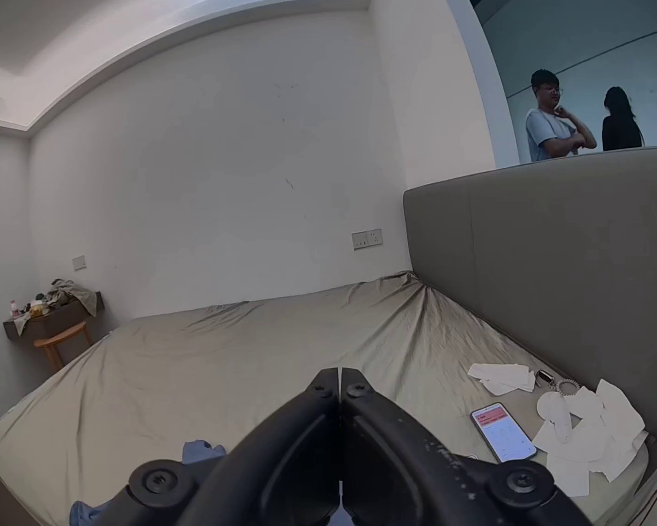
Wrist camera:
Looking at this photo, what's the depth of the point at x=170, y=104?
[A] 132.3 centimetres
[B] 220.9 centimetres
A
how far behind the point at x=479, y=410, depth-wise, is the point at x=480, y=155?
[A] 108.0 centimetres
[B] 27.9 centimetres
[C] 54.9 centimetres
B
Is it the case that the point at x=512, y=134 lies farther from the camera than the point at x=402, y=234?
[A] No
[B] Yes
A
Give me the range from the camera to the point at x=237, y=347.
[A] 212.5 centimetres
[B] 97.7 centimetres
B
What's the camera depth reading for the point at x=151, y=261?
[A] 42.0 centimetres
[B] 79.3 centimetres
[C] 281.9 centimetres
[D] 149.5 centimetres
D
